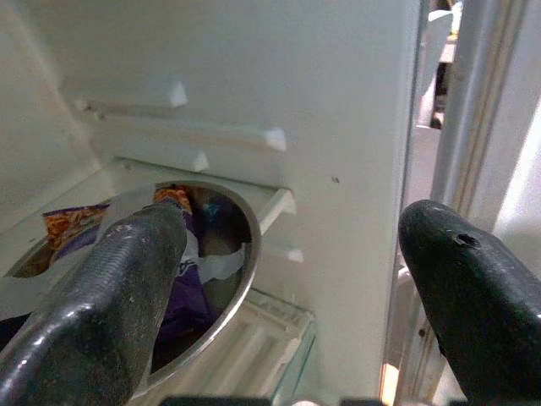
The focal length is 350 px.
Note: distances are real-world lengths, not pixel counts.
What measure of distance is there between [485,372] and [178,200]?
0.702ft

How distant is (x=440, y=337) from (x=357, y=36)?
0.157 meters

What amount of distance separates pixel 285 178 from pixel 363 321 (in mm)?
190

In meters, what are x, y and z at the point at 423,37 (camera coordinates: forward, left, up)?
(0.169, -0.075, 0.082)

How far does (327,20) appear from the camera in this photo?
18.2 cm

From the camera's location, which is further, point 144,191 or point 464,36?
point 144,191

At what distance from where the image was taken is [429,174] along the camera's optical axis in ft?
0.717

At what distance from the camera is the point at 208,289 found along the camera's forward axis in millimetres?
192

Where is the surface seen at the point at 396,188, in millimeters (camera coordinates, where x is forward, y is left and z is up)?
(234, -85, 10)

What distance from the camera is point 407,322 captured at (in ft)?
1.100

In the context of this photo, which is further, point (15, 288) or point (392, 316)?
point (392, 316)

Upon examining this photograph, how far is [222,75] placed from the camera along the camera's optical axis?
23.6 centimetres

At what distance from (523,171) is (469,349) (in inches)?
6.24

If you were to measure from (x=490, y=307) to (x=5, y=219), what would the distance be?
412mm

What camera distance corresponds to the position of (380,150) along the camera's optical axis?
22.0 cm

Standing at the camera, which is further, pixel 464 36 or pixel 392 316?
pixel 392 316

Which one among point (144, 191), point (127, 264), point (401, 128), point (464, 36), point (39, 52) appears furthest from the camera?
point (39, 52)

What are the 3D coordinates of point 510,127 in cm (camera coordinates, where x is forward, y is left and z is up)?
(17.6, -12.4, 3.9)

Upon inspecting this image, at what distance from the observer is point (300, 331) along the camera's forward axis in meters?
0.395

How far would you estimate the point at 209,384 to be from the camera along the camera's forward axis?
0.350m

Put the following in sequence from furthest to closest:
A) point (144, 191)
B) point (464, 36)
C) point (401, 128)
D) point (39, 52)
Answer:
point (39, 52) > point (144, 191) > point (401, 128) > point (464, 36)

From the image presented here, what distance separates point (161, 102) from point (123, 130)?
0.244ft

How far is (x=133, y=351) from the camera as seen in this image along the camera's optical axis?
6.9 centimetres
